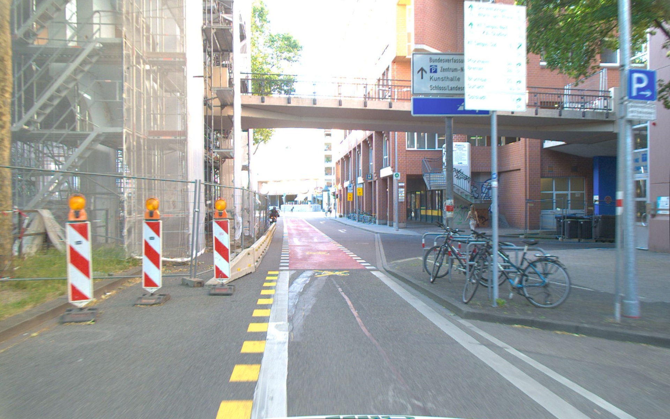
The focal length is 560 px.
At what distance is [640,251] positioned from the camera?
61.6 ft

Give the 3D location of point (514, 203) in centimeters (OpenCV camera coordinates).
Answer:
(1101, -17, 3562)

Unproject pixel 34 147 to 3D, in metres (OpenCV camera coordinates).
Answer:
(-6.93, -1.28, 12.77)

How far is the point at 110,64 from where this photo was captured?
15.5 metres

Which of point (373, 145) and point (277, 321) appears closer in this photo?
point (277, 321)

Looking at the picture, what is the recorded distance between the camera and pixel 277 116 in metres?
23.6

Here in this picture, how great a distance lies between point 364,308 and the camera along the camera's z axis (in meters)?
8.85

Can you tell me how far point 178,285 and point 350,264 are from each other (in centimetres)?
568

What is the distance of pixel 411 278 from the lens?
11923mm

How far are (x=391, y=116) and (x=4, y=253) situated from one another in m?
16.9

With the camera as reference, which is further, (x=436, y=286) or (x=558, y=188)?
(x=558, y=188)

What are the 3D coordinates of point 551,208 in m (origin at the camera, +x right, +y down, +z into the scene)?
(12.87, 0.17, 34.39)

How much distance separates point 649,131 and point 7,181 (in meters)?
18.4

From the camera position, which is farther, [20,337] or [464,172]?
[464,172]

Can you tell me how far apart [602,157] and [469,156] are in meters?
7.71

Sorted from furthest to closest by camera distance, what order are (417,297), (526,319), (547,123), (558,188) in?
(558,188), (547,123), (417,297), (526,319)

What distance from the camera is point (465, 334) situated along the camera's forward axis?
7162 millimetres

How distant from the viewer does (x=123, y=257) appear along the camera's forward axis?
1288 centimetres

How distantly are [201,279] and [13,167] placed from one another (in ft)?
13.8

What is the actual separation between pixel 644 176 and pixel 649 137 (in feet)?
4.16

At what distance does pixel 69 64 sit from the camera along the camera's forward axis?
15353mm

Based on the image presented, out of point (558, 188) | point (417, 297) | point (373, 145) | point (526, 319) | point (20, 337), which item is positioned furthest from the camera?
point (373, 145)

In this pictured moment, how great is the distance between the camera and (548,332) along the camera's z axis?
7.28m
